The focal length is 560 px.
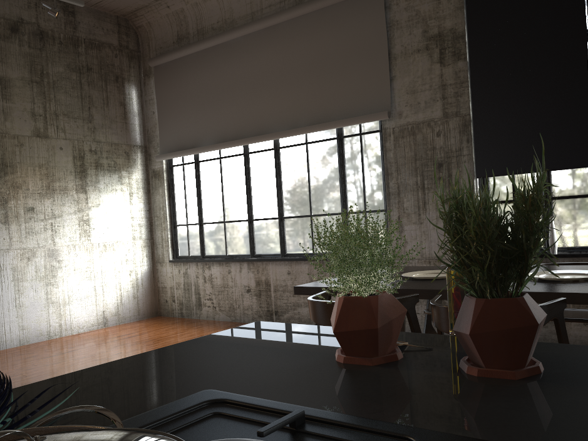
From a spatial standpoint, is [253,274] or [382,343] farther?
[253,274]

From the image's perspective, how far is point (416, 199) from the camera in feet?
22.5

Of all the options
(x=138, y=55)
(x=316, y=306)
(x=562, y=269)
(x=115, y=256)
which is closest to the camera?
(x=316, y=306)

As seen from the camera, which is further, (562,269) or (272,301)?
(272,301)

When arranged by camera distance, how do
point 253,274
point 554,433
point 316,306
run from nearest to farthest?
point 554,433, point 316,306, point 253,274

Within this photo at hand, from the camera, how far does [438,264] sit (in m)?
6.70

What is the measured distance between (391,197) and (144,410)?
645cm

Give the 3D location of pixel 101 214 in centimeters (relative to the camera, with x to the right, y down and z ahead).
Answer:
(-315, -10, 910)

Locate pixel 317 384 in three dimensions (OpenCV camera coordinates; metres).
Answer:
(0.04, 0.26, 0.86)

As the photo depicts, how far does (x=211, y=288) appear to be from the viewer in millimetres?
9075

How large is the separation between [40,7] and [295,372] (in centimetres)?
915

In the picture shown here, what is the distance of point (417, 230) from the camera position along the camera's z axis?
685cm

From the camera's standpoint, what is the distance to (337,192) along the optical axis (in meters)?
7.65

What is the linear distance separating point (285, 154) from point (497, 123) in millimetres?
3084

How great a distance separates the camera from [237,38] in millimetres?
8480

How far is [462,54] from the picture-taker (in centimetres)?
644

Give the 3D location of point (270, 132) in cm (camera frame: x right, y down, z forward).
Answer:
(-35, -129, 813)

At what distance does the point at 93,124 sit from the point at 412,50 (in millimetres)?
5256

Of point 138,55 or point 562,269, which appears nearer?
point 562,269

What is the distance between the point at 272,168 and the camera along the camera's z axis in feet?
27.3

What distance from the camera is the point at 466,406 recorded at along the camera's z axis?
0.72 m

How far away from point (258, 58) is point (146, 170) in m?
3.06

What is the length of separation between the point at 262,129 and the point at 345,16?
1.99m
